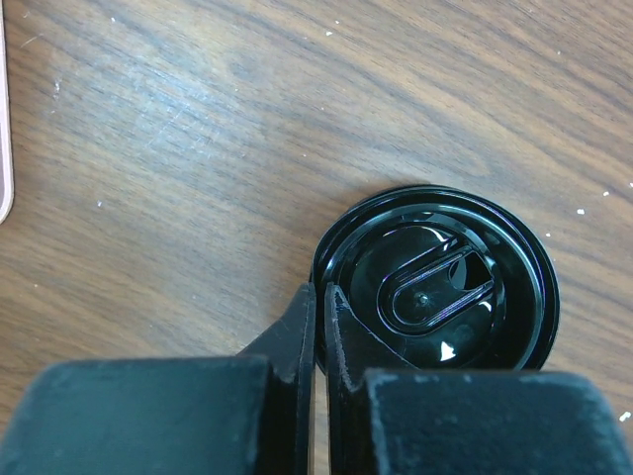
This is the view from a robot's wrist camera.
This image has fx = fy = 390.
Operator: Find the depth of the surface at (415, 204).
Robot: about 153 mm
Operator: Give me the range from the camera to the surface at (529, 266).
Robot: about 149 mm
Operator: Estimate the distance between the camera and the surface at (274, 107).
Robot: about 167 mm
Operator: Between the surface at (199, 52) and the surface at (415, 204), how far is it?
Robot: about 110 mm
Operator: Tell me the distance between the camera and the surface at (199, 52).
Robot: about 162 mm
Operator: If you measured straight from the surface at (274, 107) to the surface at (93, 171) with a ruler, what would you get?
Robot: about 84 mm
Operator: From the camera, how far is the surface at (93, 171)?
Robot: about 168 mm
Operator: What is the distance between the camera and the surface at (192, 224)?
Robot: about 173 mm
